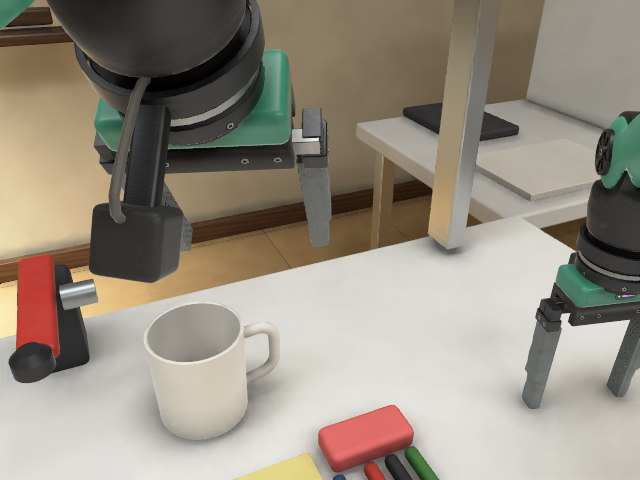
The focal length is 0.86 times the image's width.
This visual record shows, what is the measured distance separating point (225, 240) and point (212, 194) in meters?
0.22

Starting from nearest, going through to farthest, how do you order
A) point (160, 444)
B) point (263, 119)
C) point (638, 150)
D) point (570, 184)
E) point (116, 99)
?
point (116, 99), point (263, 119), point (638, 150), point (160, 444), point (570, 184)

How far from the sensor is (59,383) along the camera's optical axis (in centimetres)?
56.3

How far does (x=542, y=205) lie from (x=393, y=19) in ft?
5.32

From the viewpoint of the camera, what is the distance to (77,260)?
2.38 meters

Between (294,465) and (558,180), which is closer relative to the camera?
(294,465)

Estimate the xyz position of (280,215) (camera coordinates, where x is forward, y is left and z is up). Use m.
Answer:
(2.701, 0.192, 0.119)

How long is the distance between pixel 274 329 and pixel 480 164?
1.01 meters

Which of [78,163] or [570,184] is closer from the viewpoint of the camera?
[570,184]

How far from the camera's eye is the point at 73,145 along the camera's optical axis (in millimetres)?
2225

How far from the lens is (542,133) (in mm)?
1646

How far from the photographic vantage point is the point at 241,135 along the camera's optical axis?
9.25 inches

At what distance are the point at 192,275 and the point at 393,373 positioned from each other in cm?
187.7

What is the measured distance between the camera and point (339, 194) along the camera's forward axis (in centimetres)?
287.5

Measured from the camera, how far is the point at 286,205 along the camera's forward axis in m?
2.73

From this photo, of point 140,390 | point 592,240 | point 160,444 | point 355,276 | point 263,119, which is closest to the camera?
point 263,119

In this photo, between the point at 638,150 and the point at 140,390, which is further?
the point at 140,390

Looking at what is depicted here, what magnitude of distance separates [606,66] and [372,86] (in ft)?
4.01

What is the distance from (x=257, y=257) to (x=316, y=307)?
1.82 meters

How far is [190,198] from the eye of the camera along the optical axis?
2.54 m

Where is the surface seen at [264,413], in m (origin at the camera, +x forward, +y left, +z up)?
(0.530, 0.053, -0.165)

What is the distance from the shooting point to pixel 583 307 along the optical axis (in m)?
0.46

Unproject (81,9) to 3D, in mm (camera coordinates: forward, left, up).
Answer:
(170, 73, 70)
